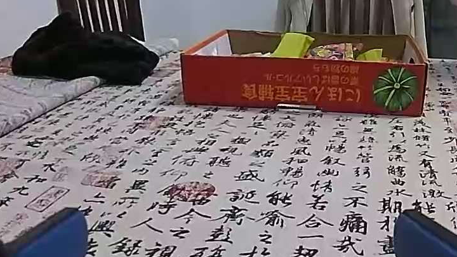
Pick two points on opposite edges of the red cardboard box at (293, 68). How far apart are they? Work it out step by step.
True span ≈ 32.2 cm
Edge pixels: (181, 63), (426, 76)
Span in the image = √((426 - 181)² + (76 - 63)²) = 245 px
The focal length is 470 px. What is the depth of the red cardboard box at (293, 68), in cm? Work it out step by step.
Distance = focal length × true span / span in the image = 470 × 32.2 / 245 = 61.8 cm
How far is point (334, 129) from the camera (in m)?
0.552
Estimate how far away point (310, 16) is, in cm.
166.3
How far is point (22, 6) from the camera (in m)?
1.060
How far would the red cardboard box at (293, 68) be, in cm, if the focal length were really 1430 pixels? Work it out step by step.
Distance = focal length × true span / span in the image = 1430 × 32.2 / 245 = 187.9 cm
